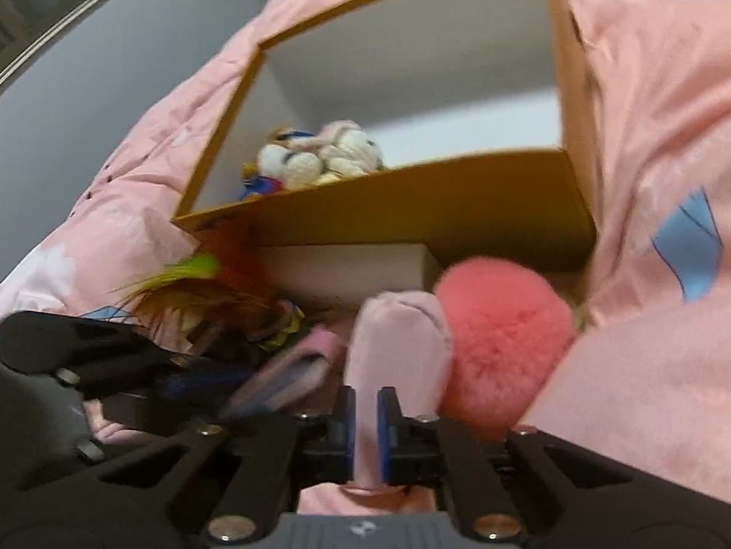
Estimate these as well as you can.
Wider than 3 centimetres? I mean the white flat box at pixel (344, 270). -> Yes
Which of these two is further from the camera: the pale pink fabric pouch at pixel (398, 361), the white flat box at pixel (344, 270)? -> Probably the white flat box.
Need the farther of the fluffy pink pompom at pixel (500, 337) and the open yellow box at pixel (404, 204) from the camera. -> The open yellow box is farther.
